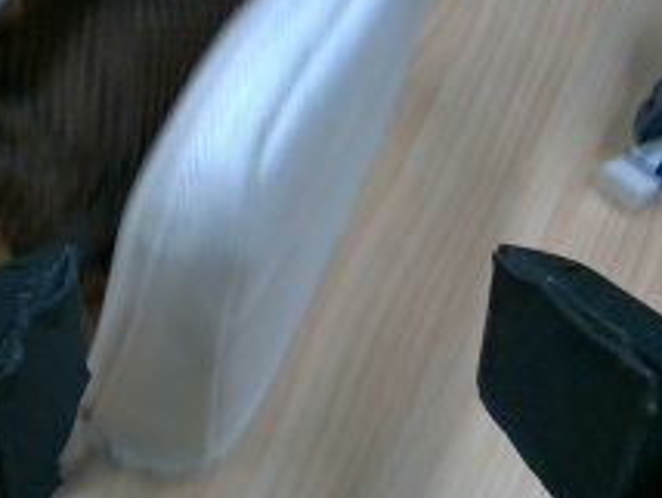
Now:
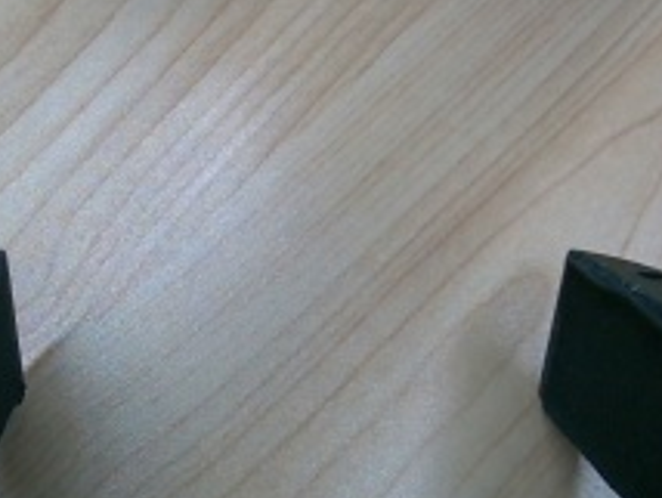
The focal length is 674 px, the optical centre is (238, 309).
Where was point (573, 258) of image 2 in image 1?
on the gripper
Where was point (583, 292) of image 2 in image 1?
on the gripper
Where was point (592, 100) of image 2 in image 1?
out of view
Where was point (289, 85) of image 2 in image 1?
out of view
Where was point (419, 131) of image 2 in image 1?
out of view
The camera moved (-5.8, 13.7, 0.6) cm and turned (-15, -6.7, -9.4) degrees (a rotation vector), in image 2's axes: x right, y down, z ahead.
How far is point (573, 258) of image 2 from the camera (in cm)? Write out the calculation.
In image 1: it moves with the camera, so can't triangulate
Depth by eye ≈ 8.4 cm
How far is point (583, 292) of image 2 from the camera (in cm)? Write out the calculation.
In image 1: it moves with the camera, so can't triangulate
Depth by eye ≈ 8.0 cm
